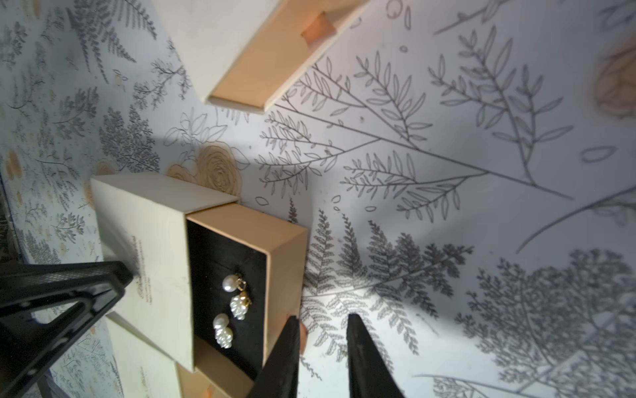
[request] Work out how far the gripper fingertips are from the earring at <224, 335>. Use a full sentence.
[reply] The distance from the fingertips to the earring at <224, 335> is 6.9 cm.
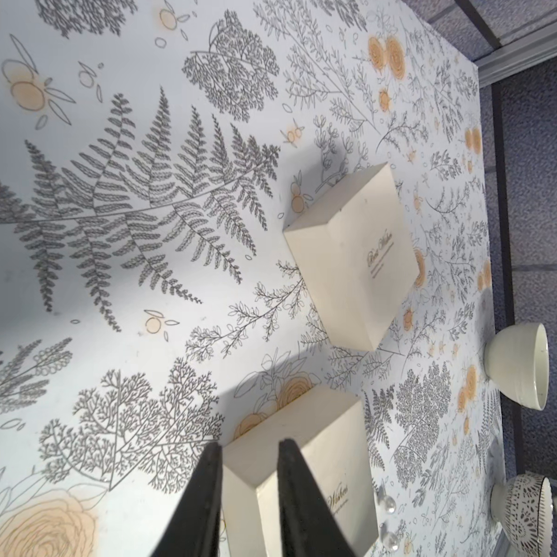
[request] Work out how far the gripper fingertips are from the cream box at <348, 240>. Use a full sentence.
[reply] The distance from the fingertips to the cream box at <348, 240> is 13.8 cm.
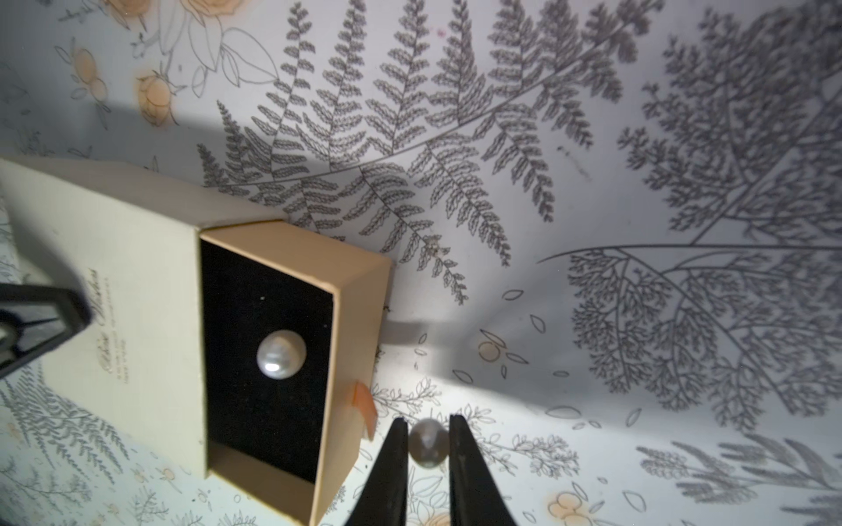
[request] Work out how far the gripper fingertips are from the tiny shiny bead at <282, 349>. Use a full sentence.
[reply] The distance from the fingertips to the tiny shiny bead at <282, 349> is 5.2 cm.
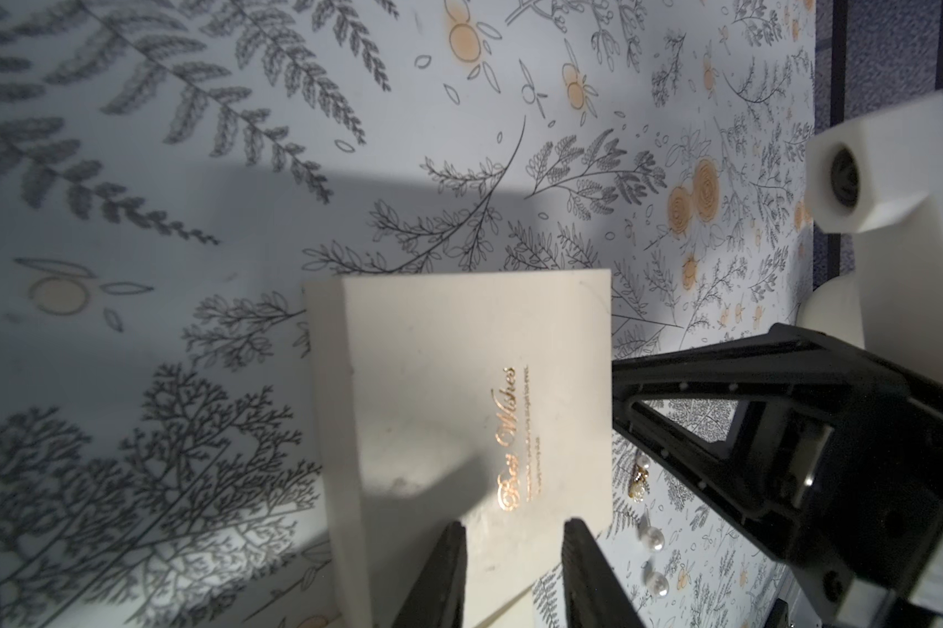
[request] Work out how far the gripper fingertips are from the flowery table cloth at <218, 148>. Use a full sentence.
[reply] The distance from the fingertips to the flowery table cloth at <218, 148> is 11.3 cm.
